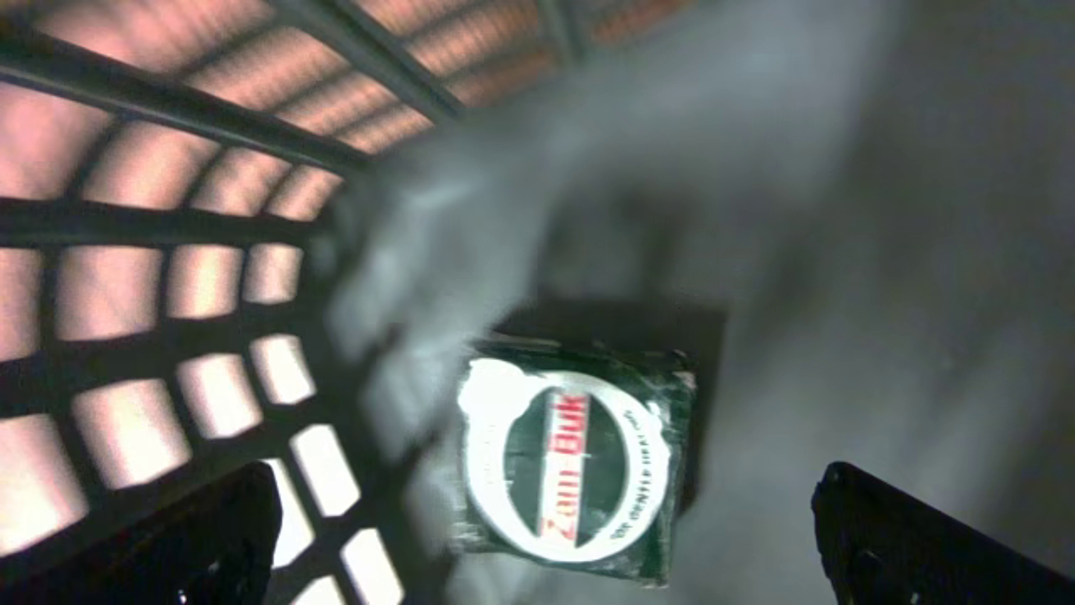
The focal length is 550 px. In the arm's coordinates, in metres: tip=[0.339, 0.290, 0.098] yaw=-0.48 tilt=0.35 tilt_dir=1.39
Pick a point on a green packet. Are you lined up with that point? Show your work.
Green packet: pixel (576, 412)
Spot straight below the gripper: (559, 403)
Offset right in the picture ≈ 0.005 m
Offset up in the picture ≈ -0.003 m
Picture right, in the arm's axes = (cos(yaw), sin(yaw)) = (cos(-0.48), sin(-0.48)) = (0.887, -0.462)
Picture up, in the arm's axes = (-sin(yaw), cos(yaw)) = (0.462, 0.887)
Move = offset right * picture right + offset up * picture up = 0.005 * (0.887, -0.462) + (-0.003) * (0.462, 0.887) = (0.003, -0.005) m
Target = tip + move = (0.339, 0.290) + (0.003, -0.005) = (0.342, 0.285) m
Length of the move = sqrt(0.003^2 + (-0.005)^2) = 0.006 m
Lined up (within 0.02 m)? 0.006 < 0.02, so yes
